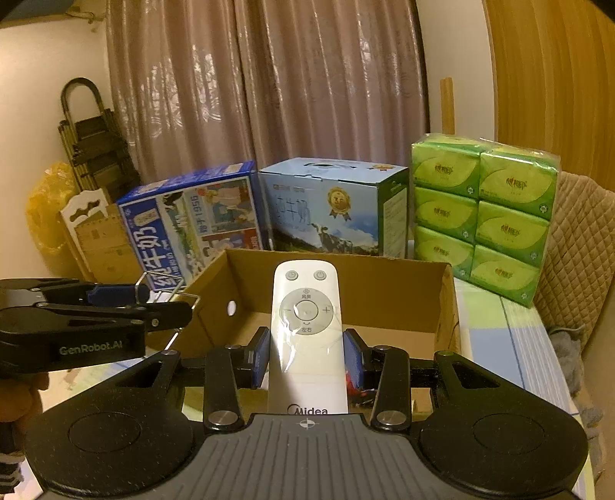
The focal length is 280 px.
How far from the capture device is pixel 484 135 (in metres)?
0.525

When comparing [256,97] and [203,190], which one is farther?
[256,97]

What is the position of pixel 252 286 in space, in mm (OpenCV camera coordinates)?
(-91, 33, 464)

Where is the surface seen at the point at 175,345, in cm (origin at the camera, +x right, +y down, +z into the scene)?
(-17.1, 10.2, 33.3)

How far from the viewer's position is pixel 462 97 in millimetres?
627

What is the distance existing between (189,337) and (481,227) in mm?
486

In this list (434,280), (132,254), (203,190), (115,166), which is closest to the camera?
(434,280)

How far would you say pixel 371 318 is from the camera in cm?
42.3

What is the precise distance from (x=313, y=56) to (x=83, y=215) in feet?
4.647

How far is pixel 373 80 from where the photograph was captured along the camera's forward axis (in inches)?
43.05

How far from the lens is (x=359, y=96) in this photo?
1.162 m

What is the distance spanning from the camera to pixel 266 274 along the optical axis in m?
0.440

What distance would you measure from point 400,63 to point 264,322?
130.3cm

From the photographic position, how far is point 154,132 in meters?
1.477

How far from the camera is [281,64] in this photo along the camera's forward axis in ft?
3.760

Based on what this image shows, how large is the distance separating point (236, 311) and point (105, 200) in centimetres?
137.0

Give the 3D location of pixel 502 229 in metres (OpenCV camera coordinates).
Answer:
(0.316, -0.060, 0.385)

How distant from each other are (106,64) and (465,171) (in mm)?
2257

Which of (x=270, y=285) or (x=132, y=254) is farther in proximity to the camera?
(x=132, y=254)

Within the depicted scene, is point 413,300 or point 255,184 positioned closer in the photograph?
point 413,300

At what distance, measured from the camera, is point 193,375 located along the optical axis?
84mm

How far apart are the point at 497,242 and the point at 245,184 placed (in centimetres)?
44.2

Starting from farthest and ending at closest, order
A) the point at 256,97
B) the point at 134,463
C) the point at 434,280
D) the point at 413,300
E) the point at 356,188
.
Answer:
the point at 256,97 → the point at 356,188 → the point at 413,300 → the point at 434,280 → the point at 134,463
